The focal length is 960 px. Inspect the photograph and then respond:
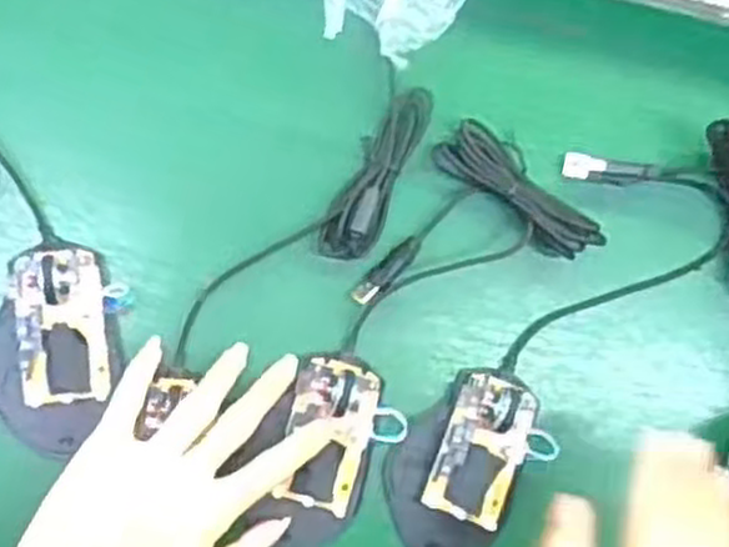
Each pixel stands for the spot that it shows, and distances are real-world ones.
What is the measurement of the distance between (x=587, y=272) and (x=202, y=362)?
22.3 cm

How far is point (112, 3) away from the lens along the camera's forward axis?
0.52 m

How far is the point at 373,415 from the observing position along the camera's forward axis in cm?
52.8

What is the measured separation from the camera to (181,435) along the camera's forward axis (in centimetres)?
49.0

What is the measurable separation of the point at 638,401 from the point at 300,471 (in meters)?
0.20

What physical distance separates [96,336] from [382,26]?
22.8 centimetres

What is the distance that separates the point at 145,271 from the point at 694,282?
318mm

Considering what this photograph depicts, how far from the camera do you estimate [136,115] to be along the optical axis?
0.52 meters

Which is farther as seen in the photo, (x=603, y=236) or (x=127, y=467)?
(x=603, y=236)

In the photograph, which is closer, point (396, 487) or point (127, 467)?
point (127, 467)

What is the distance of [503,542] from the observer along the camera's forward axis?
1.760ft

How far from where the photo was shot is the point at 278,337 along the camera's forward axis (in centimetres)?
52.3

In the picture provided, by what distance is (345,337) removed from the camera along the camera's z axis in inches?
20.81

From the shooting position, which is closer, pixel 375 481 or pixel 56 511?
pixel 56 511

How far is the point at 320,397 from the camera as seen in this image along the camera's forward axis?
0.52 meters

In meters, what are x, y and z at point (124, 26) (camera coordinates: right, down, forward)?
(-0.132, -0.135, 0.520)

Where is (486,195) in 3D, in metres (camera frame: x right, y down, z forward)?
(0.068, -0.044, 0.540)

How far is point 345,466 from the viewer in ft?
1.72

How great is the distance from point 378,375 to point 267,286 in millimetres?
79

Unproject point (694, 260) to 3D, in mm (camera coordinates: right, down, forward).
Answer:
(193, -8, 570)

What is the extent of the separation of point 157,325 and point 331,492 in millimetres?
131
